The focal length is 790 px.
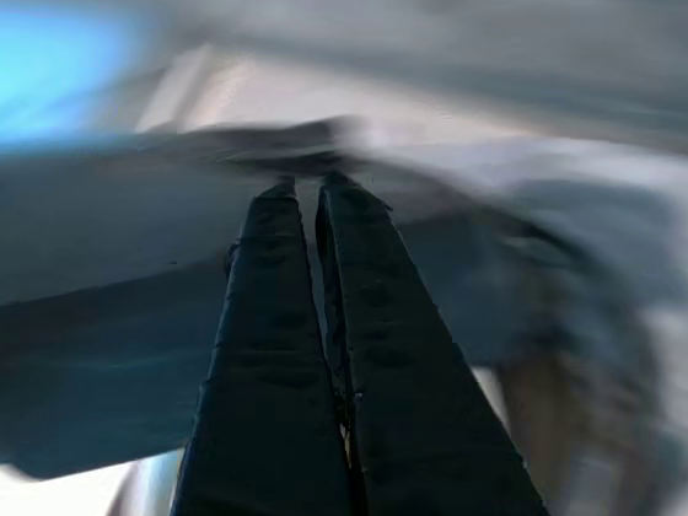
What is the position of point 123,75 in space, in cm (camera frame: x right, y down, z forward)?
(-24.7, -20.4, 85.9)

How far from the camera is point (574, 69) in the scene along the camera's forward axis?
19.98 inches

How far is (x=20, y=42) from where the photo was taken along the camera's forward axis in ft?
2.550

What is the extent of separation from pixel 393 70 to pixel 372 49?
0.032 m

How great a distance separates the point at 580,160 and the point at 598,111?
0.123ft

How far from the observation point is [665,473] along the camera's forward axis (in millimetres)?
451

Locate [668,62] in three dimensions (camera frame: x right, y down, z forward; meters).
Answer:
(0.173, -0.106, 0.443)

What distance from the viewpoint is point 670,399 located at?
1.519 feet

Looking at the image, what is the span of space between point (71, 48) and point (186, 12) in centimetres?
13.3

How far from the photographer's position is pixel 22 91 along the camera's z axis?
2.611 ft

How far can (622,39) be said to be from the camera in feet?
1.473

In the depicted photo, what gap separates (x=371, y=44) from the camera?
2.148ft

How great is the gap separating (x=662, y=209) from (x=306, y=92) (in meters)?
0.395

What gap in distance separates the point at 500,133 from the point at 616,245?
139mm

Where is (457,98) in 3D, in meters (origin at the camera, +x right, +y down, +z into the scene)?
(0.090, -0.129, 0.653)

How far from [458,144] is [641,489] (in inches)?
11.53

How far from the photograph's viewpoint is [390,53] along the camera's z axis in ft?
2.137

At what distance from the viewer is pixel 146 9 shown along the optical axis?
85.1 centimetres
